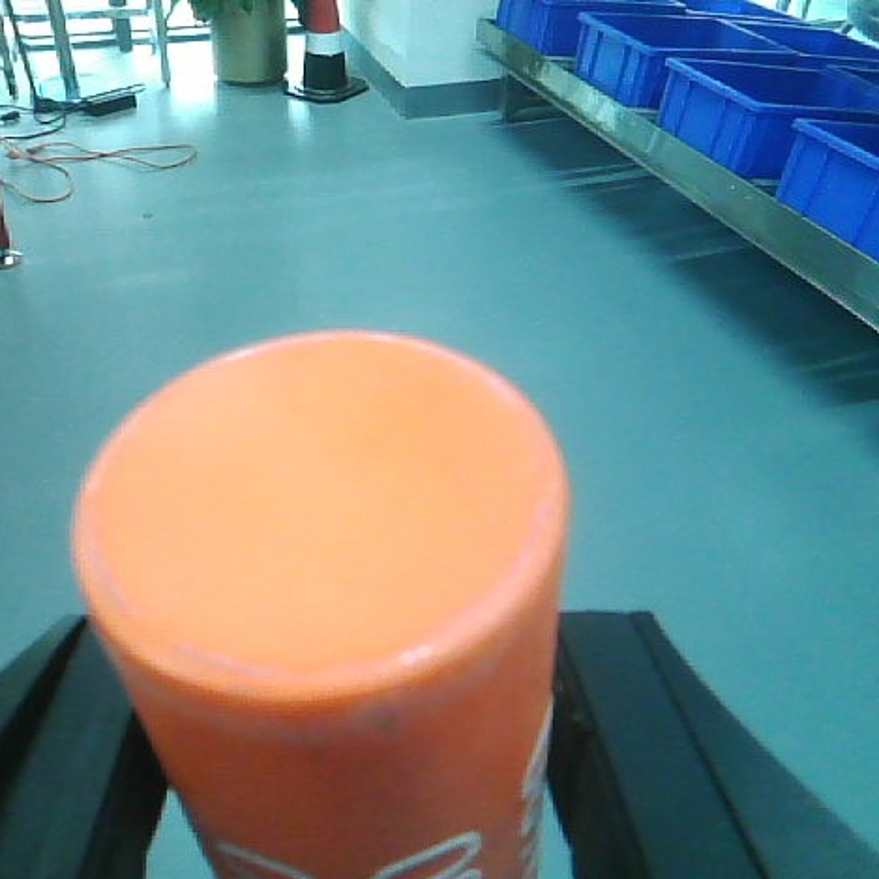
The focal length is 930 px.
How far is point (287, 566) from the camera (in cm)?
8.1
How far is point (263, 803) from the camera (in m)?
0.082
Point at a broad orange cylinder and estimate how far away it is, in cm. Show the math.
Position in the image: (323, 544)
Opposite edges: (89, 614), (557, 614)
Size in the image = 557 - 89 = 468 px
Physical size ≈ 4.1 cm
Depth = focal length × physical size / size in the image = 930 × 4.1 / 468 = 8.1 cm
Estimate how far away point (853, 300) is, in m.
1.805
